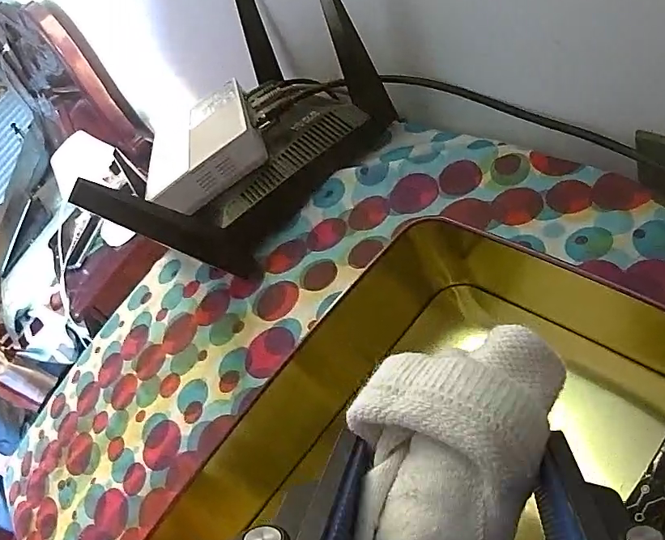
1. Estimate the camera's range to the gold tin box at x=321, y=367.
About 204 mm.
2. the depth at the rolled white sock at x=458, y=464?
About 90 mm.
3. Nearer to camera: the black router at x=288, y=148, or the surface at x=569, y=366?
The surface at x=569, y=366.
4. Where along the depth axis is the surface at x=381, y=198, counting from the camera?
About 312 mm.
5. does the camera sit more than 800 mm from the surface at x=316, y=194
No.
